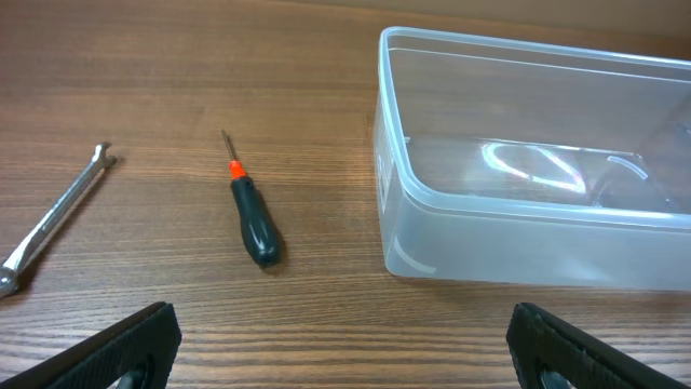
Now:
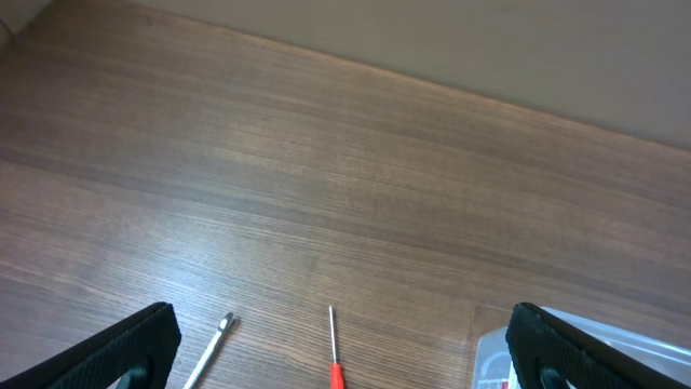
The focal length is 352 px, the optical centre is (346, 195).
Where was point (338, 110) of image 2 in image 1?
[207, 21]
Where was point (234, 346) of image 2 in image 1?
[119, 177]
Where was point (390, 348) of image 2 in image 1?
[291, 152]
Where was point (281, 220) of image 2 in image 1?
[160, 89]
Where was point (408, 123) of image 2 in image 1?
[275, 23]
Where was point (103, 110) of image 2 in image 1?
out of view
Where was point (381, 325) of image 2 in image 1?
[279, 139]
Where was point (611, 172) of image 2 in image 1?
hidden
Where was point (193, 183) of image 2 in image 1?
[56, 75]
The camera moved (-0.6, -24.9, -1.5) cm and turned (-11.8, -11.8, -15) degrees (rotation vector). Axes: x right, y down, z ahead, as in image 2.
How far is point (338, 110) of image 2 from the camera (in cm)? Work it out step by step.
In image 1: (207, 21)
Lens distortion: small
Without the rotation = (207, 21) rotated by (11.8, 11.8, 15) degrees = (334, -94)
Shift in y = -94 - 110 = -204 px
Pixels from centre = -94 - 195 = -289 px
Depth = (focal length * move down - pixels from centre * move ahead) / shift = (352 * (-24.9) - (-289) * (-1.5)) / (-204) = (-8764.8 - 433.5) / (-204) = -9198.3 / (-204) = 45.1 cm
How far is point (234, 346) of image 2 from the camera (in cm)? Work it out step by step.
In image 1: (119, 177)
Lens distortion: small
Without the rotation = (119, 177) rotated by (11.8, 11.8, 15) degrees = (223, 62)
Shift in y = 62 - 346 = -284 px
Pixels from centre = 62 - 195 = -133 px
Depth = (focal length * move down - pixels from centre * move ahead) / shift = (352 * (-24.9) - (-133) * (-1.5)) / (-284) = (-8764.8 - 199.5) / (-284) = -8964.3 / (-284) = 31.6 cm
